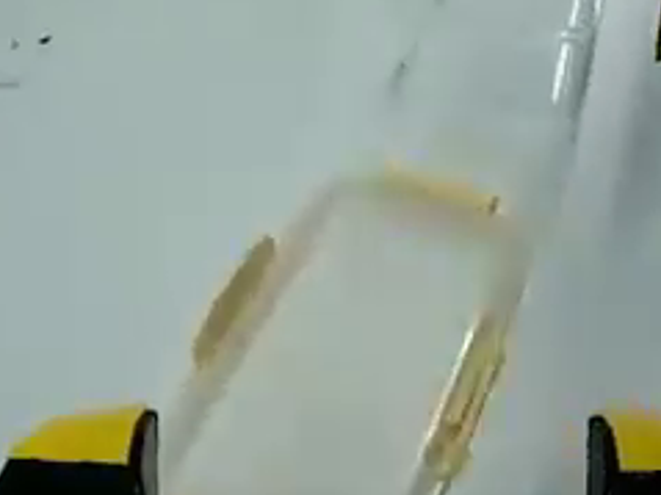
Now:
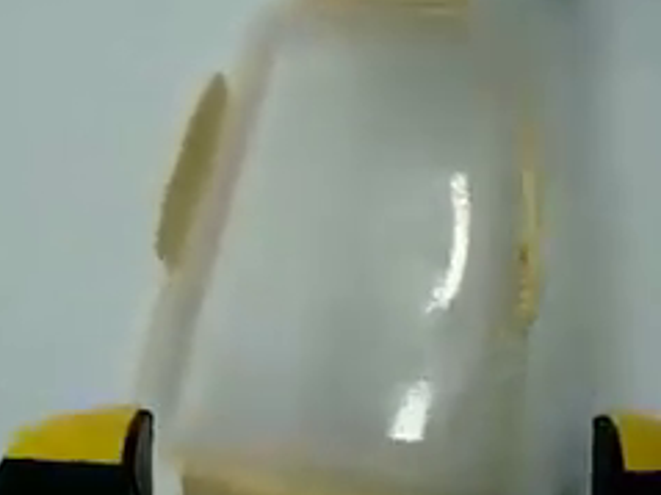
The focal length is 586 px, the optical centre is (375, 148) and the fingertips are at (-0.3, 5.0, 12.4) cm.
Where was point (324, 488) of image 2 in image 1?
out of view
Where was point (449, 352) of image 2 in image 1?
[387, 480]
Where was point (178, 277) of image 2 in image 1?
[204, 374]
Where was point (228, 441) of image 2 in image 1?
out of view
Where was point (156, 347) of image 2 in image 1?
[175, 419]
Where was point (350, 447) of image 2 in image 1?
out of view
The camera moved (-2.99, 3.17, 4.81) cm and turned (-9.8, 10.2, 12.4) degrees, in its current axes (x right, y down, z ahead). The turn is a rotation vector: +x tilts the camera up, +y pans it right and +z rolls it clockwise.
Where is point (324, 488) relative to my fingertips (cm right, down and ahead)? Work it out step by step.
Match in image 1: out of view, so can't triangulate
Estimated depth ≈ 14.3 cm
Right of the camera ≈ -1.4 cm
Down from the camera ≈ 9.5 cm
From the fingertips = (right, down, depth) - fingertips = (-1.4, 9.5, 14.3) - (-0.3, 5.0, 12.4) = (-1.1, 4.5, 1.9) cm
Between the fingers? no
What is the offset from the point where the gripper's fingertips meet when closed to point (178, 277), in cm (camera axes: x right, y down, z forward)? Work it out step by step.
Match in image 1: (204, 374)
Lens distortion: too large to triangulate
Estimated depth ≈ 18.0 cm
Right of the camera ≈ -6.4 cm
Down from the camera ≈ 4.2 cm
From the fingertips = (right, down, depth) - fingertips = (-6.4, 4.2, 18.0) - (-0.3, 5.0, 12.4) = (-6.1, -0.8, 5.6) cm
Between the fingers? no
